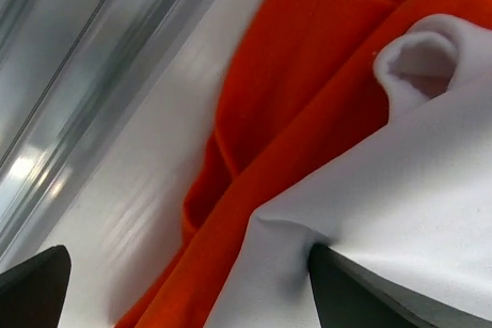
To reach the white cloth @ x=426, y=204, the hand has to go right.
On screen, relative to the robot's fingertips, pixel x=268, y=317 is lower.
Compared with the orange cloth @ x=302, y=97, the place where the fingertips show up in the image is lower.
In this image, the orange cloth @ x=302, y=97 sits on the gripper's right.
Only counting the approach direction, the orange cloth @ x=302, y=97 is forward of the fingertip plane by 0.04 metres.
